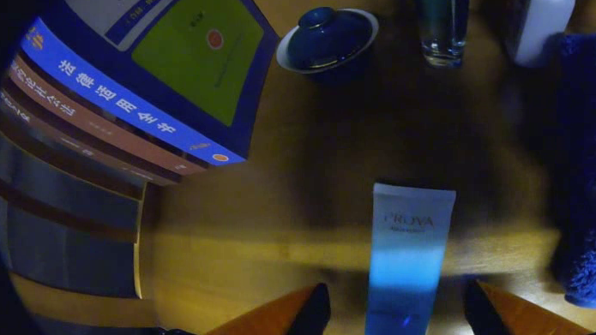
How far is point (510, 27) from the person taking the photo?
140mm

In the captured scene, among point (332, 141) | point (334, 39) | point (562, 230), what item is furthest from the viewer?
point (332, 141)

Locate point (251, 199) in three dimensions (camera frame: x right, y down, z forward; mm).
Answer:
(-37, 27, 218)

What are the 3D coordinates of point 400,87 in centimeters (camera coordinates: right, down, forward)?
(7.3, -7.0, 19.3)

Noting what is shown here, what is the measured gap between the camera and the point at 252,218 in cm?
21.2

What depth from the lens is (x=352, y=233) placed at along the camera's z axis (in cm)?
17.2

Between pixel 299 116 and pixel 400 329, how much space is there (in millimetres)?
187

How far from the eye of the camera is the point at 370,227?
0.167 m

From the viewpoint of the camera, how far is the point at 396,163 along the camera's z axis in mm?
173

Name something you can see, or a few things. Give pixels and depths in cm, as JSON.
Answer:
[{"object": "wood countertop", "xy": [229, 256], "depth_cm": 21.2}]

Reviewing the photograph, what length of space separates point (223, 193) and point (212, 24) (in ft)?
0.513

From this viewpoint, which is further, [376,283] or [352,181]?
[352,181]

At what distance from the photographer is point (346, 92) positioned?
0.213m

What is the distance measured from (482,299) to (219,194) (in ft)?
0.696

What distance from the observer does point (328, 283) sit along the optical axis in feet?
0.548

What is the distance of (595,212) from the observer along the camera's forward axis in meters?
0.063

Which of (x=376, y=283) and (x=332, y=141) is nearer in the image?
(x=376, y=283)

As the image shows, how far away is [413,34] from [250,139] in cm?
17.5
